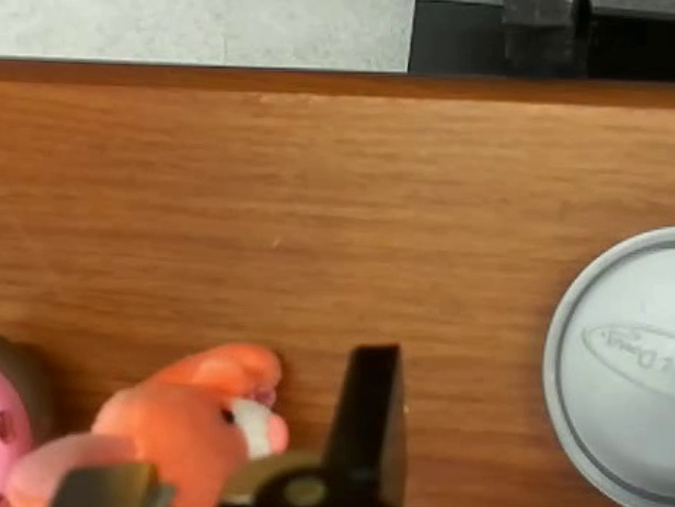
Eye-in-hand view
Between the point at (569,374) and the point at (365,469), the one closer to the camera is the point at (365,469).
As far as I can tell, the point at (482,99) is 25.8 cm from the camera.
Taking depth into account, the point at (346,329) and the point at (569,374) are 5.6 cm apart.
How much farther the point at (346,329) is than the point at (192,493) from the camera: 5.7 cm.
